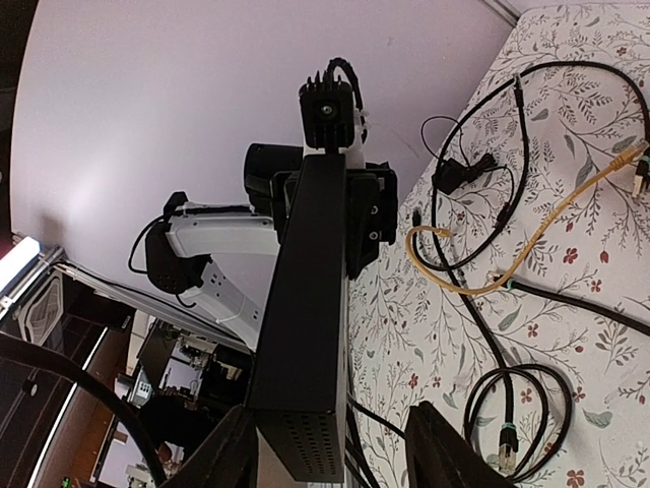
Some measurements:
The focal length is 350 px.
Operator: which one is more distant the point at (50, 415) or the point at (378, 201)
Return JSON.
Robot: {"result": "point at (50, 415)"}
Operator: which one is more distant the point at (442, 189) or the point at (449, 439)
Return JSON.
Robot: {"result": "point at (442, 189)"}
Operator: which one is more distant the point at (70, 322) or the point at (267, 162)
Return JSON.
Robot: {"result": "point at (70, 322)"}
Operator: What's the distance to the point at (470, 40) from the camera position, in centimetres? Return JSON.
Robot: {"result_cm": 56.3}
Operator: How far is the point at (267, 162) away from the point at (442, 189), in centimetres? Return JSON.
Robot: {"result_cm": 30.0}
